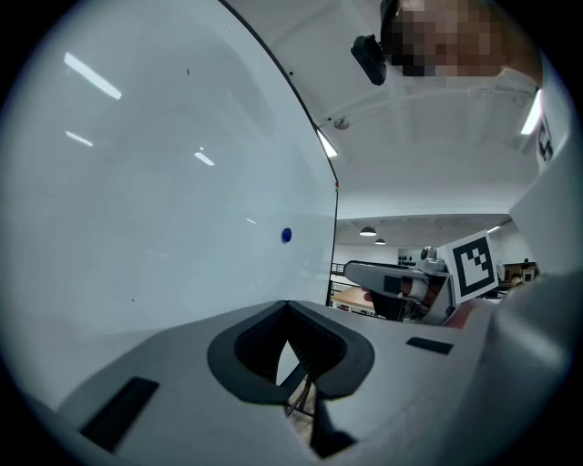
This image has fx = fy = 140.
depth reading for the point at (407, 204) (metres): 2.23
the point at (360, 185) depth from viewpoint (metres): 2.96
the point at (240, 142) observed depth (metres): 0.16
depth to the point at (304, 258) (metres): 0.38
the point at (355, 190) depth from viewpoint (metres): 2.99
the point at (345, 191) distance from lens (metres): 3.14
the point at (379, 155) camera depth (metres): 2.60
